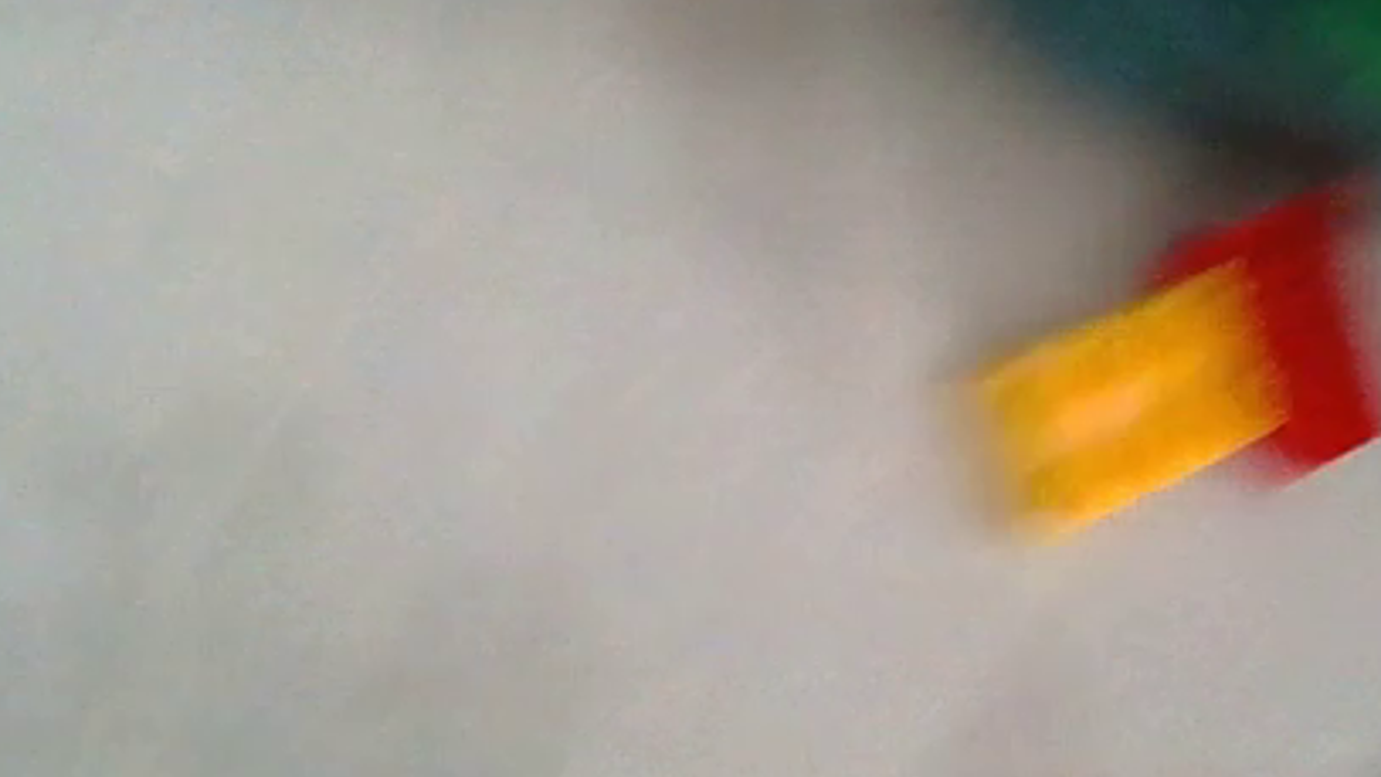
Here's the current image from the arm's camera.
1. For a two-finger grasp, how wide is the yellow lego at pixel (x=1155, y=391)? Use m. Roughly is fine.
I'd say 0.03 m.
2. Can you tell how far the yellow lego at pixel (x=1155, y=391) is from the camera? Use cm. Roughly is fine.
Depth: 24 cm.
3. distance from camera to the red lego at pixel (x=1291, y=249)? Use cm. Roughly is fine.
It's 25 cm away.
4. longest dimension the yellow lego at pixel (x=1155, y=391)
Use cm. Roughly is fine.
I make the yellow lego at pixel (x=1155, y=391) about 5 cm.
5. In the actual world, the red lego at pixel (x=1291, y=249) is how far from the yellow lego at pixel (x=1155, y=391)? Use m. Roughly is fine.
Roughly 0.04 m.
